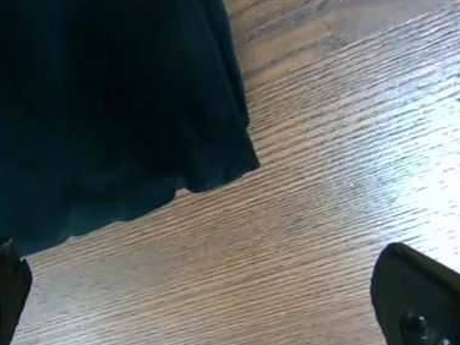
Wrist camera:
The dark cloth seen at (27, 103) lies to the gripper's left.
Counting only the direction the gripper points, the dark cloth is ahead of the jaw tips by 6 cm.
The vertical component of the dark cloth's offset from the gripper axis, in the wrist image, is 3 cm up.
